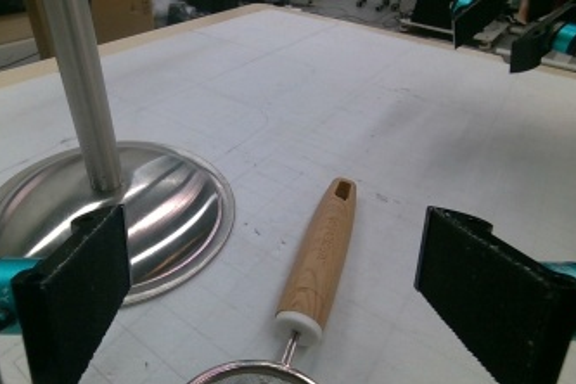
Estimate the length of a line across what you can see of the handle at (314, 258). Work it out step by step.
True size ≈ 2.2 cm
Opposite edges: (297, 252), (341, 268)
Size in pixels = √((341 − 297)² + (268 − 252)²) = 47 px
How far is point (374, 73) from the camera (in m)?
0.427
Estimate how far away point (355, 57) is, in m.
0.466
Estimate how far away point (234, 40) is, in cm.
49.4
